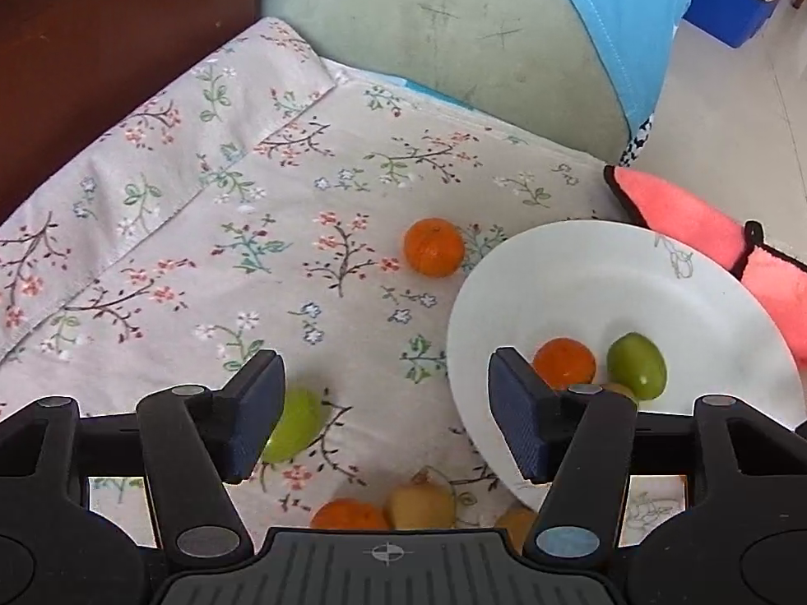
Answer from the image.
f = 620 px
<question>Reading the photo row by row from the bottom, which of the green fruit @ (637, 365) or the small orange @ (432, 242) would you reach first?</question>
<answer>the green fruit</answer>
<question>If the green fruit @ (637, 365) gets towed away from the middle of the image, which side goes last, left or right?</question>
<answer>left</answer>
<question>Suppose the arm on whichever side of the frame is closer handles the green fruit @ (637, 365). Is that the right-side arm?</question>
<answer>yes</answer>
